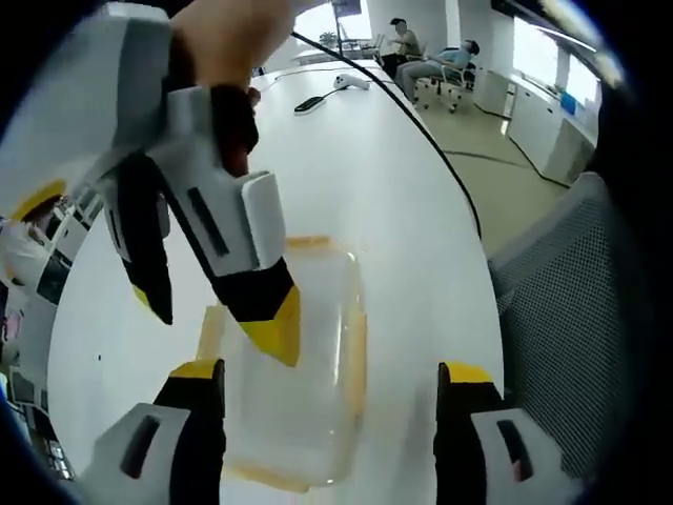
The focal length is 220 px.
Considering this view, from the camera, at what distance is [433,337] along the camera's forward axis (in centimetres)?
18.7

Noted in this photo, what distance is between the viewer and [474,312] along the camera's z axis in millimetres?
192

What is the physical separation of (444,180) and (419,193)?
5.9cm

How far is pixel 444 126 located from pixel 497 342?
2.664 metres

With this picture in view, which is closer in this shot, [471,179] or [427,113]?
[471,179]

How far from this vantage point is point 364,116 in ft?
1.454

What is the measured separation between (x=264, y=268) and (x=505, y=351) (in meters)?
0.266

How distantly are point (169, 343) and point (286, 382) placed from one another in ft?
0.545

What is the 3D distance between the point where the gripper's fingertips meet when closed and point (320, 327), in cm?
8.4

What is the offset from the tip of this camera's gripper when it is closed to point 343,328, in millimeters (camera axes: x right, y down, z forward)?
(11, 14, 79)

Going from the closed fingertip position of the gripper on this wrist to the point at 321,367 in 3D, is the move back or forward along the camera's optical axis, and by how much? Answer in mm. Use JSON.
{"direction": "forward", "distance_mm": 62}

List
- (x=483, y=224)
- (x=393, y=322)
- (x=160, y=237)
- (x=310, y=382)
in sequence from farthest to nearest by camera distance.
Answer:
(x=483, y=224)
(x=393, y=322)
(x=310, y=382)
(x=160, y=237)

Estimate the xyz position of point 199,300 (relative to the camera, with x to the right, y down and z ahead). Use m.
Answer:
(-0.168, 0.050, 0.239)

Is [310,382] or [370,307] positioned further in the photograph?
[370,307]

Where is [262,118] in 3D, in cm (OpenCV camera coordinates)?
(-20.6, -40.9, 52.6)

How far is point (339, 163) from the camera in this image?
1.118 feet

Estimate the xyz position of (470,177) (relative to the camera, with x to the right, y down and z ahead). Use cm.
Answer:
(112.6, -68.2, 149.2)

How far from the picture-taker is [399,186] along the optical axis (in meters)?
0.296

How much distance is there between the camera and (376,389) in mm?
170

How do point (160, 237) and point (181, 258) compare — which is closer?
point (160, 237)

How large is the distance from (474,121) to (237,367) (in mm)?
3379

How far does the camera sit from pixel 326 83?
26.58 inches

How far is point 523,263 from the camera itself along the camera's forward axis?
173 mm

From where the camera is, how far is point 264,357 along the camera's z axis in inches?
7.73

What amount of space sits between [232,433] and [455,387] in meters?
0.209

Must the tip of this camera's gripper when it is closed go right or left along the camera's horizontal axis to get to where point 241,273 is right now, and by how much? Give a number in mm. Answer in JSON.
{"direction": "left", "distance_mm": 29}

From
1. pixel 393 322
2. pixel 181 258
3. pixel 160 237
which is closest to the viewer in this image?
pixel 160 237
